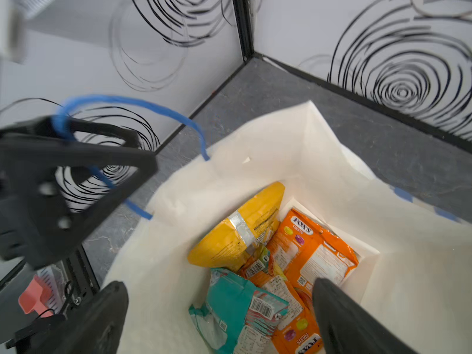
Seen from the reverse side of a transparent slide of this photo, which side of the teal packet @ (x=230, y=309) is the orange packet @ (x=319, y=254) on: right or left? Left.
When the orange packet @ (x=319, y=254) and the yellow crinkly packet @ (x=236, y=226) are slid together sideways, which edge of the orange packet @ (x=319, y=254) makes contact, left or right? Left.
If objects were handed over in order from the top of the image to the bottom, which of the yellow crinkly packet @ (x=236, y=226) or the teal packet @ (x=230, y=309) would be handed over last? The teal packet.
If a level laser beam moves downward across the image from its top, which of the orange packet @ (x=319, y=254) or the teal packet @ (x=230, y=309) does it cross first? The orange packet.
